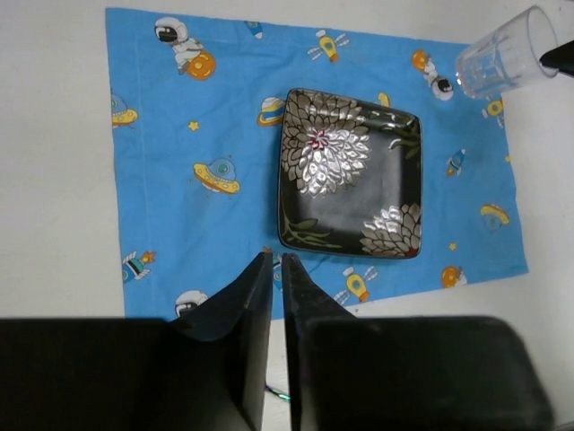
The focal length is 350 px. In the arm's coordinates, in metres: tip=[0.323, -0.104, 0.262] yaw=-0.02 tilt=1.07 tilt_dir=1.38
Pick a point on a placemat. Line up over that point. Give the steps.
Placemat: pixel (202, 85)
Where the gripper would land: (214, 269)
Error right in the image ≈ -0.021 m
Error up in the image ≈ 0.208 m
Image right, in the arm's axes = (cos(yaw), sin(yaw)) = (cos(-0.02), sin(-0.02)) = (1.000, -0.020)
Image up, in the arm's axes = (-sin(yaw), cos(yaw)) = (0.020, 1.000)
Move = error right · image right + error up · image up = -0.021 · (1.000, -0.020) + 0.208 · (0.020, 1.000) = (-0.017, 0.208) m
Goal = tip + move = (0.323, -0.104) + (-0.017, 0.208) = (0.306, 0.104) m
Length of the move = √((-0.017)² + 0.208²) = 0.209 m
Lined up to begin with (within 0.02 m)? 0.209 ≥ 0.02, so no
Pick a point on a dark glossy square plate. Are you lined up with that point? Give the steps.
Dark glossy square plate: pixel (350, 171)
Where the gripper would land: (214, 269)
Error right in the image ≈ 0.165 m
Error up in the image ≈ 0.122 m
Image right, in the arm's axes = (cos(yaw), sin(yaw)) = (cos(-0.02), sin(-0.02)) = (1.000, -0.020)
Image up, in the arm's axes = (-sin(yaw), cos(yaw)) = (0.020, 1.000)
Move = error right · image right + error up · image up = 0.165 · (1.000, -0.020) + 0.122 · (0.020, 1.000) = (0.167, 0.119) m
Goal = tip + move = (0.323, -0.104) + (0.167, 0.119) = (0.490, 0.015) m
Length of the move = √(0.167² + 0.119²) = 0.205 m
Lined up (within 0.02 m)? 0.205 ≥ 0.02, so no
